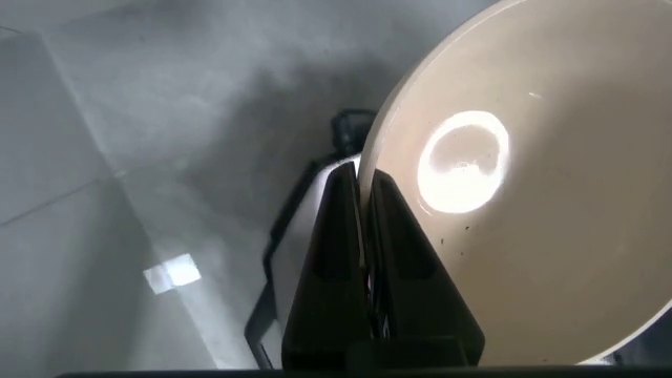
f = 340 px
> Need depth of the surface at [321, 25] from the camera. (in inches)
about 22.8 inches
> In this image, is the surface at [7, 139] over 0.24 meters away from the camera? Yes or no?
yes
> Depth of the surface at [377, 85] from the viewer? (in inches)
about 24.5 inches
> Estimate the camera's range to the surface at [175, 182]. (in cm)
about 61.9 centimeters
